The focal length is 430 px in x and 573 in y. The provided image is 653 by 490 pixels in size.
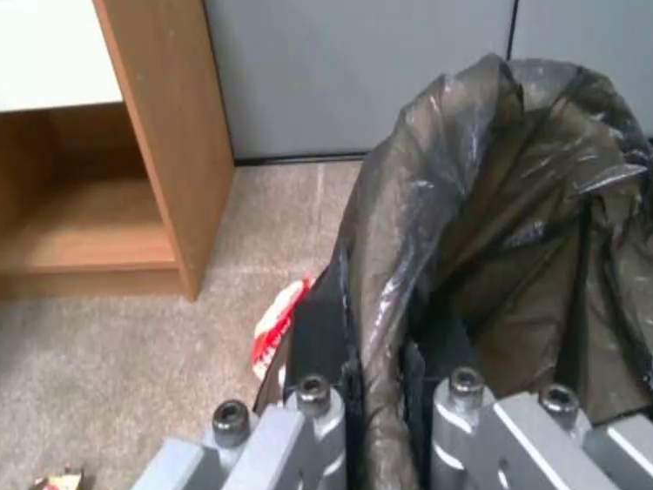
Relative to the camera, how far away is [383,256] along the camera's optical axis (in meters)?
0.12

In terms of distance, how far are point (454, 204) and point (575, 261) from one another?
0.214ft

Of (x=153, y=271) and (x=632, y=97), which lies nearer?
(x=153, y=271)

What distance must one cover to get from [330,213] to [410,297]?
755 mm

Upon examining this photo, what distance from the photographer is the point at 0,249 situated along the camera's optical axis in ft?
2.50

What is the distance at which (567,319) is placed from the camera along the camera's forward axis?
15.8cm

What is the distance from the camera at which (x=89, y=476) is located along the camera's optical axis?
56.5 centimetres

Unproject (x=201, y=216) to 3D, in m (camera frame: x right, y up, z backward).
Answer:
(-0.227, 0.038, -0.779)

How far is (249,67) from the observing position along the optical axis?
2.889ft

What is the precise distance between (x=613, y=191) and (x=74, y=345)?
0.77 meters

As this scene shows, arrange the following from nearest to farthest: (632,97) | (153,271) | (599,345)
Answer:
(599,345) → (153,271) → (632,97)

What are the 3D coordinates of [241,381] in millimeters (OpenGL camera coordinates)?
(-128, -155, -637)

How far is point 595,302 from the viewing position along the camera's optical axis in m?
0.15

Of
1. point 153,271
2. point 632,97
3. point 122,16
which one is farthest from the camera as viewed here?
point 632,97

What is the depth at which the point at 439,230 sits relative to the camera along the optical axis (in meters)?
0.12

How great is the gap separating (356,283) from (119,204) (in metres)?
0.82

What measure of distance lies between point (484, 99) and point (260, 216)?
77.5 centimetres

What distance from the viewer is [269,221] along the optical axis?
2.837 feet

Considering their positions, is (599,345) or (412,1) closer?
(599,345)

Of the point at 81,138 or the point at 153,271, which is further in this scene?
the point at 81,138

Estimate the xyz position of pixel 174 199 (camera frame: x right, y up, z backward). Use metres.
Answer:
(-0.238, 0.052, -0.673)

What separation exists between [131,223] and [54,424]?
287 millimetres

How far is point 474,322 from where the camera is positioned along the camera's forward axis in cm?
16.6
